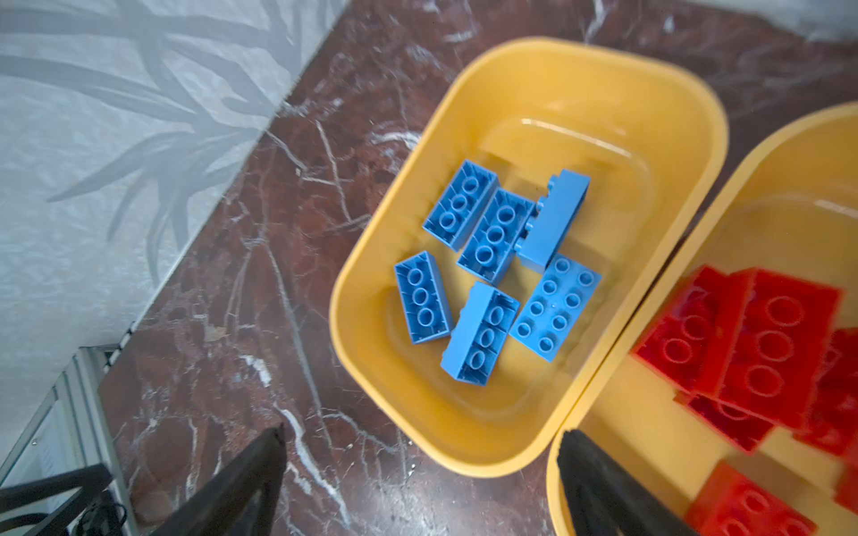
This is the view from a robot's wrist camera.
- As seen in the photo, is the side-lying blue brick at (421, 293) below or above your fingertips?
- Above.
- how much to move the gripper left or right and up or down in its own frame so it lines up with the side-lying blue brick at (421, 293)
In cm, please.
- 0.5 cm to the right; 3.8 cm down.
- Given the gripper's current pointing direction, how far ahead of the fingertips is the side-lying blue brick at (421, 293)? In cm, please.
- 14.9 cm.
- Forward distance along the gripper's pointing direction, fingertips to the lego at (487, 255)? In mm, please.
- 149 mm.
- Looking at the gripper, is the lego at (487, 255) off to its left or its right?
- Right.
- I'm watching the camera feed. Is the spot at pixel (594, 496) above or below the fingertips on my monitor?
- Below.
